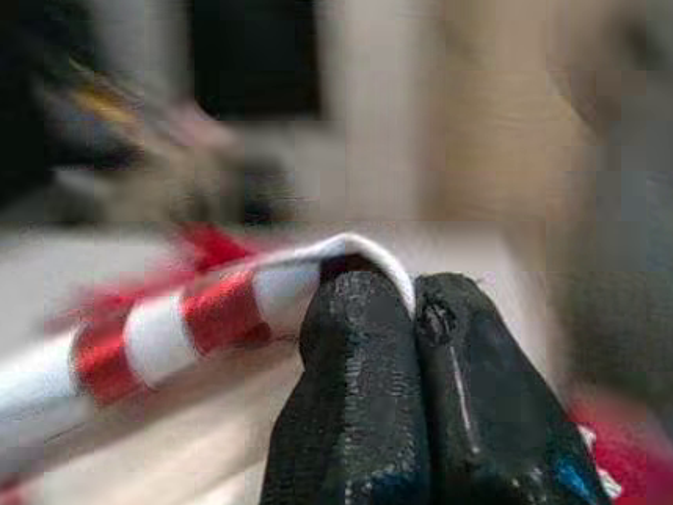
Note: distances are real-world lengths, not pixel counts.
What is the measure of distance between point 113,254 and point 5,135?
0.29m

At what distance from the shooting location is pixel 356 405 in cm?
6.2

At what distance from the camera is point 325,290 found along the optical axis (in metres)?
0.09

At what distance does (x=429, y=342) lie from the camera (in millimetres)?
73

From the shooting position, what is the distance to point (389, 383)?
6.5 centimetres

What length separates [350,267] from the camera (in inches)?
4.13

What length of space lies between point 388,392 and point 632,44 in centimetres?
110.5

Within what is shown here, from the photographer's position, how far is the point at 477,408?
0.06 m

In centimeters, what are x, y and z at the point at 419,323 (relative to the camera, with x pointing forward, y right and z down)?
(7.8, 1.0, 0.9)

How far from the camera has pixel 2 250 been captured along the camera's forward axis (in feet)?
2.73

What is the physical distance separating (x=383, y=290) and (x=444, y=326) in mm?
12

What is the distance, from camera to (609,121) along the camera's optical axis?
85.2cm

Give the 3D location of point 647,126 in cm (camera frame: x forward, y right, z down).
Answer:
(82.4, 41.0, -16.6)
